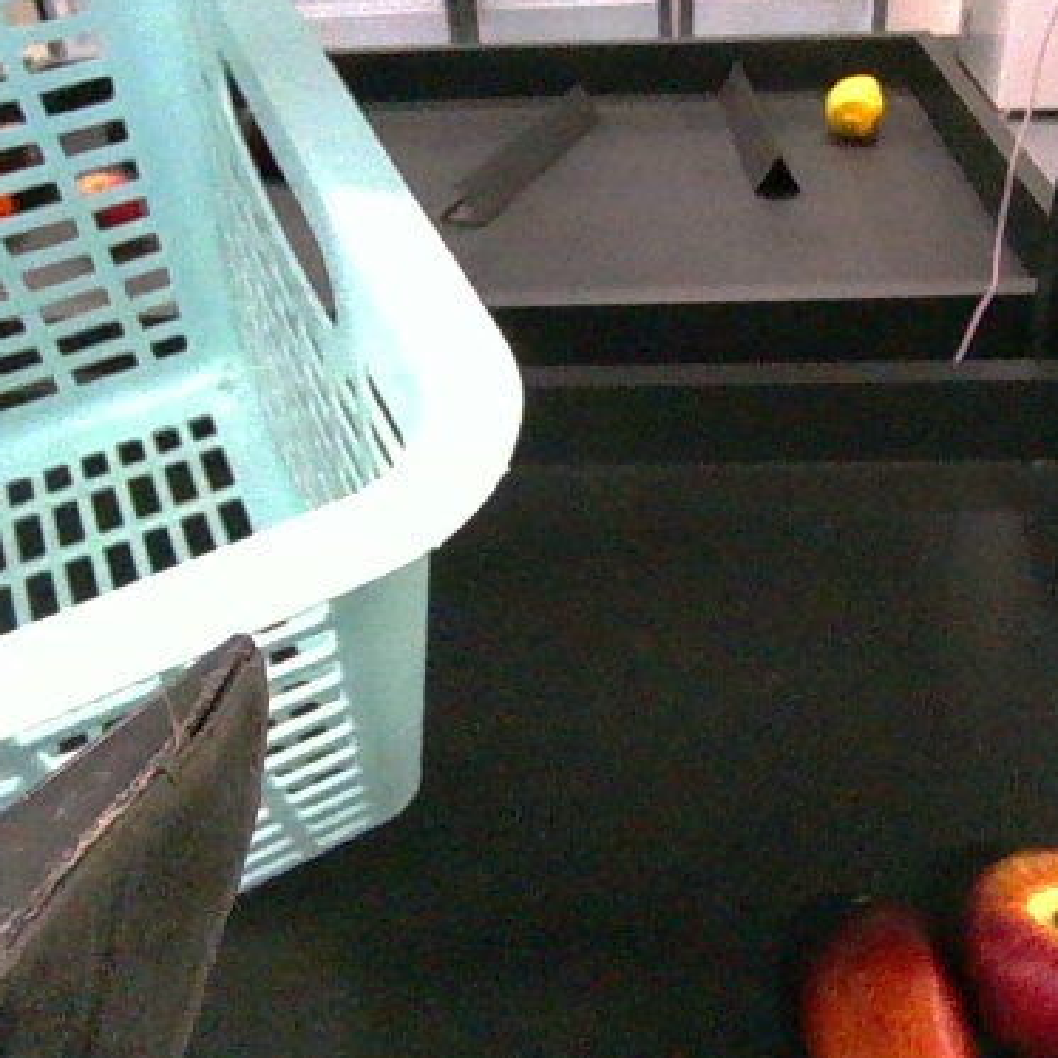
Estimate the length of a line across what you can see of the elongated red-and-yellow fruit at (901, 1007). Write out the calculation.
Real span ~ 6.2 cm
Edges: (802, 1031), (957, 995)
Span in pixels = sqrt((957 - 802)**2 + (1031 - 995)**2) = 159 px
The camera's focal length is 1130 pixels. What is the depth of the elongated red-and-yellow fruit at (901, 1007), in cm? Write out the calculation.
Distance = focal length * real span / span in pixels = 1130 * 6.2 / 159 = 44.1 cm
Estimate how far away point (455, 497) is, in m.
0.193
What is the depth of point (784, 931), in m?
0.489
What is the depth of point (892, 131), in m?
1.315
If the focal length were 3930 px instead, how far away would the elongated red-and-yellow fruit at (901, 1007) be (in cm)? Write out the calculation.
Distance = focal length * real span / span in pixels = 3930 * 6.2 / 159 = 153.2 cm
